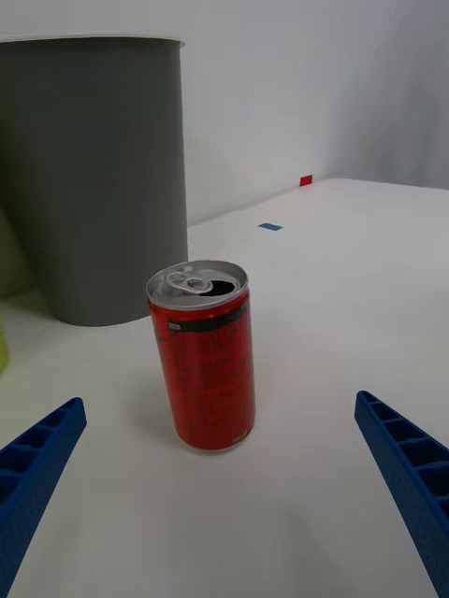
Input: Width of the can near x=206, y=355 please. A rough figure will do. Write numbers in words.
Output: five centimetres
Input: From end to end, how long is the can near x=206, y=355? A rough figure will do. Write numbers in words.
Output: eleven centimetres
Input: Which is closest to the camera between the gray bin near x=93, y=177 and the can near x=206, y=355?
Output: the can
